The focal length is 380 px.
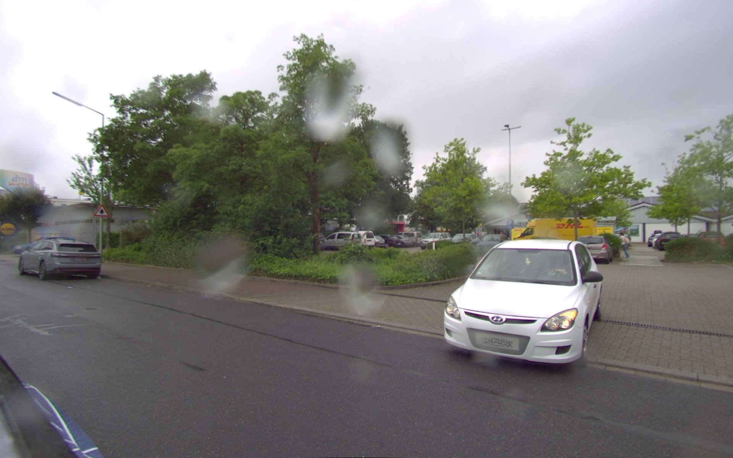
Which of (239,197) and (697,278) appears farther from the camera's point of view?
(239,197)

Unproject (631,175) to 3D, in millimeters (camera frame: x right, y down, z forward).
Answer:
(16615, -3125, 23416)

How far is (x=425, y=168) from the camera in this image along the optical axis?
29672 mm

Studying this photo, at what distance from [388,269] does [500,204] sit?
17.6m

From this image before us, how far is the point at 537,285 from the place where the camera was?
16.6 feet

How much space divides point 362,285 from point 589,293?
247 inches

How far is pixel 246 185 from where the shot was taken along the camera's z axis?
16.4 meters

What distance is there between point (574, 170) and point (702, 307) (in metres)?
19.5

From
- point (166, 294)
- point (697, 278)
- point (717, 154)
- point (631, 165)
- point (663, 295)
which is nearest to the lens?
point (663, 295)

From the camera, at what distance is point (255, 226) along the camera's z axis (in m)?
14.6

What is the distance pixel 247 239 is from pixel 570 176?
1961 centimetres

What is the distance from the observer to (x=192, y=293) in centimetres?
1133

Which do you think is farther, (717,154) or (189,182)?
(717,154)

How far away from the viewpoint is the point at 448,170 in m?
30.6

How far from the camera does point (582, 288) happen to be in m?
4.93

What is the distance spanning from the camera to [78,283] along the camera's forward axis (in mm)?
13941

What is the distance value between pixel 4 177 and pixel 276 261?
1762 inches

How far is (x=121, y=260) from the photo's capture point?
2058 centimetres

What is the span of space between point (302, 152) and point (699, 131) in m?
22.5

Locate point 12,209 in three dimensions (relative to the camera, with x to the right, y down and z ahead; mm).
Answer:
(-34745, -1769, 37962)

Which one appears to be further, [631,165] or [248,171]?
[631,165]

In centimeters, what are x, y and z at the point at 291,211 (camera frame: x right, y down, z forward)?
(-257, -58, 1418)

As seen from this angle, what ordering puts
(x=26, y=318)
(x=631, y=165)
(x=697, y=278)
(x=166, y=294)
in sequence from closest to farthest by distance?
(x=26, y=318) → (x=166, y=294) → (x=697, y=278) → (x=631, y=165)
